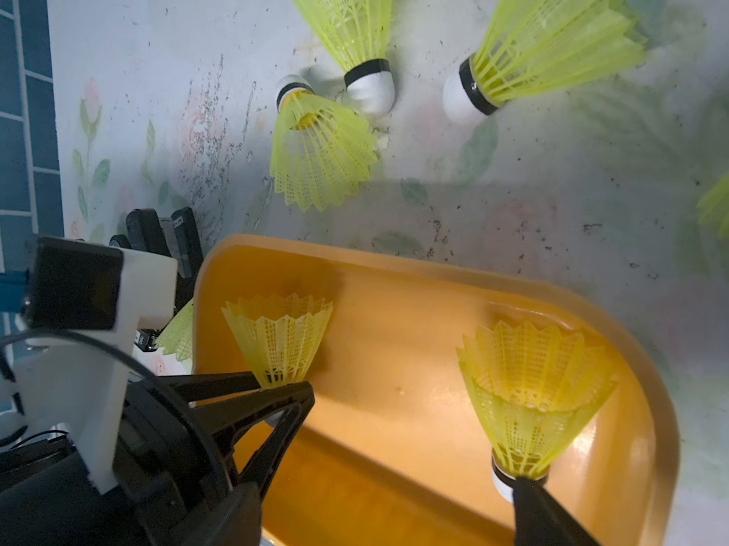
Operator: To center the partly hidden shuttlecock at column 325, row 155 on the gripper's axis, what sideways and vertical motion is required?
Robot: left by 3.1 cm, then up by 6.5 cm
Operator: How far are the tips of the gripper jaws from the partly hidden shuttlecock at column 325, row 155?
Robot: about 17.3 cm
